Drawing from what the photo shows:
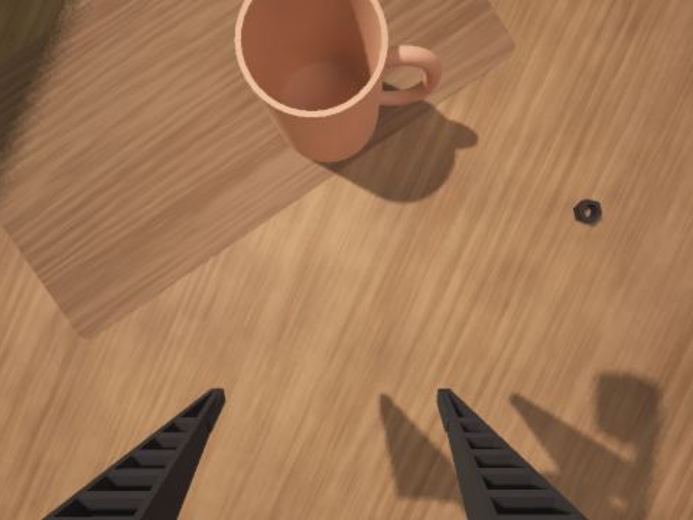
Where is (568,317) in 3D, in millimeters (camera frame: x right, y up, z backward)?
(176, -45, -276)

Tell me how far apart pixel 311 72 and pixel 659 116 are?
0.272 meters

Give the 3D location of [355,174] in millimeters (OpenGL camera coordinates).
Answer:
(8, 67, -279)

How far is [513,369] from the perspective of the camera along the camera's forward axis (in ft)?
0.913

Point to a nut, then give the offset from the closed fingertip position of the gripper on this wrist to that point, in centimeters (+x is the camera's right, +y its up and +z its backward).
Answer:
(594, 211), offset (19.8, 9.5, -11.4)

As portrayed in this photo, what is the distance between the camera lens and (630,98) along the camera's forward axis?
27.0 cm

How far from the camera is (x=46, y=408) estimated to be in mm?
292

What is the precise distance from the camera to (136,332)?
11.35 inches

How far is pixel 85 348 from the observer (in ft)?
0.952

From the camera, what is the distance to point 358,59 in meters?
0.252

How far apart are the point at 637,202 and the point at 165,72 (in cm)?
38.0

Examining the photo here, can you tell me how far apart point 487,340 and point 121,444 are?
0.299 metres

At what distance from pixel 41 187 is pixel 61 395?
0.163 meters

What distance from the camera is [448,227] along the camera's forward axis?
0.277 metres

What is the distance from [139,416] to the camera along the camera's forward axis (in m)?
0.290

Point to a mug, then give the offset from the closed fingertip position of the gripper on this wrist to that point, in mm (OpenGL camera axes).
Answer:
(325, 70), offset (-9, 202, -118)
